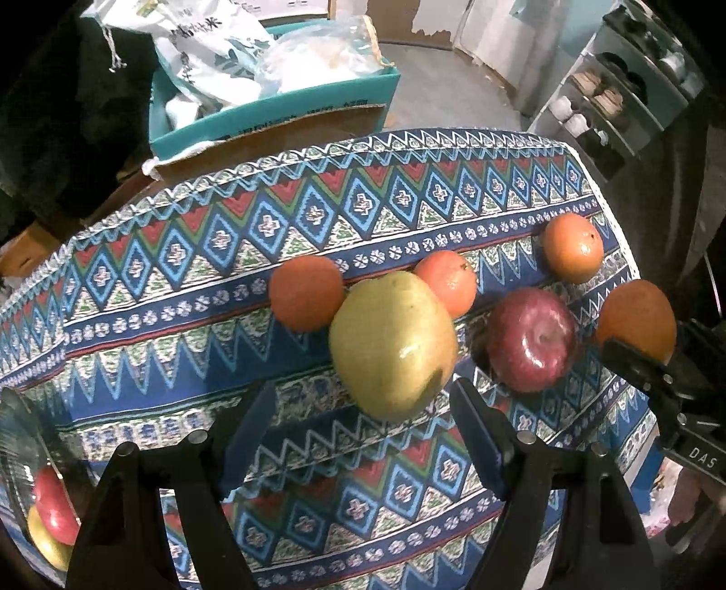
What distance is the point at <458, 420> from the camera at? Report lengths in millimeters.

The camera is 98 millimeters from the point at <458, 420>.

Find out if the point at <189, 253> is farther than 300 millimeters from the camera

no

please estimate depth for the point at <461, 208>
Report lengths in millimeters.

Approximately 220 millimeters.

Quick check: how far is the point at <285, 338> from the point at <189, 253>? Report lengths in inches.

I get 3.7 inches.

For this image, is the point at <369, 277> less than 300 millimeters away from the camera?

yes

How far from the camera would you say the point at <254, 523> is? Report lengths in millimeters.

It's roughly 130 millimeters from the lens.

